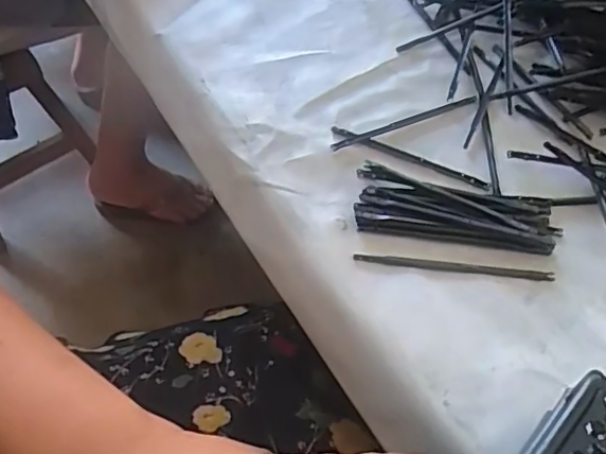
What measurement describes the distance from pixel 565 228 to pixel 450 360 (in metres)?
0.136

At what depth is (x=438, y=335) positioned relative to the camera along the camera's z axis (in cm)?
38.3

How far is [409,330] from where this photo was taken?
387 millimetres

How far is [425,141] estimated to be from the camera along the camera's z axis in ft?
1.604

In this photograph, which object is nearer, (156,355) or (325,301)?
(325,301)

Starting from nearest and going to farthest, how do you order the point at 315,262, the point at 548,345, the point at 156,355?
the point at 548,345, the point at 315,262, the point at 156,355

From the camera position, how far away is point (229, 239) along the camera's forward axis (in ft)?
3.480

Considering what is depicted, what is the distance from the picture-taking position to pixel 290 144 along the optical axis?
489 mm

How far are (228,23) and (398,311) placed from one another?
0.332m

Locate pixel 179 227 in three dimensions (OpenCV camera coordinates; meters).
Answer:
(-0.219, 0.001, 1.069)

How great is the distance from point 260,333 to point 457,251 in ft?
0.560

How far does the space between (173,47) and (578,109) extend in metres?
0.355

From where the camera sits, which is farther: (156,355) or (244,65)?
(244,65)

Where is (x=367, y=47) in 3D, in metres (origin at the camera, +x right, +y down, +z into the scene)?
(0.059, -0.165, 0.553)

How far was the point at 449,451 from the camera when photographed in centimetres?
34.8

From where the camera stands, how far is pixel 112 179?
3.463 feet

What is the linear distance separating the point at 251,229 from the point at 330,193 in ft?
0.221

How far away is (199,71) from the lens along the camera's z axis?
532 mm

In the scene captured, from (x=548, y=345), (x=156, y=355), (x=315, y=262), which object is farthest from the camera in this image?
(x=156, y=355)

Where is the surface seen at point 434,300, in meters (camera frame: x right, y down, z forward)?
(0.088, 0.049, 0.400)

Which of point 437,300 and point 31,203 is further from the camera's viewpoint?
point 31,203

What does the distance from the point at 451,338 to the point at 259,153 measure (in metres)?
0.211

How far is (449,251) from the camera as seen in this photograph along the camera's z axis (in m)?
0.423
